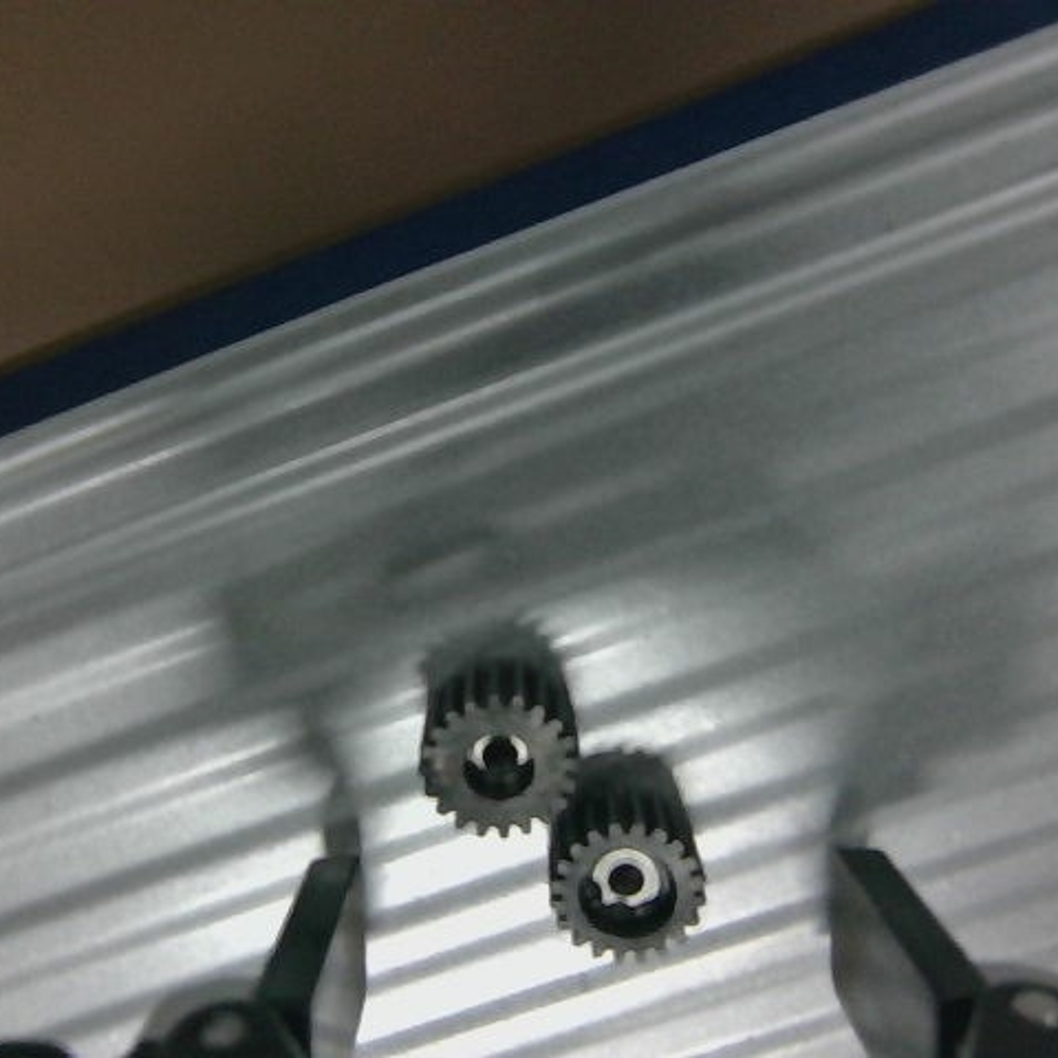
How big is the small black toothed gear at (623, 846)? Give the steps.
Physical size ~ 2.7 cm
Endpoints: (615, 752), (633, 952)
Size in the image = sqrt((633 - 615)**2 + (952 - 752)**2) = 201 px
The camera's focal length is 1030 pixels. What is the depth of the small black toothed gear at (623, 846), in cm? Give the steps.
Distance from the camera = focal length * physical size / size in the image = 1030 * 2.7 / 201 = 13.8 cm
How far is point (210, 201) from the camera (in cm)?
13.2
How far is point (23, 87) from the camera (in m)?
0.129
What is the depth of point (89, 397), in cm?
13.8
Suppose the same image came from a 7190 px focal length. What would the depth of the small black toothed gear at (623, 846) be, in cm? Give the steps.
Distance from the camera = focal length * physical size / size in the image = 7190 * 2.7 / 201 = 96.6 cm
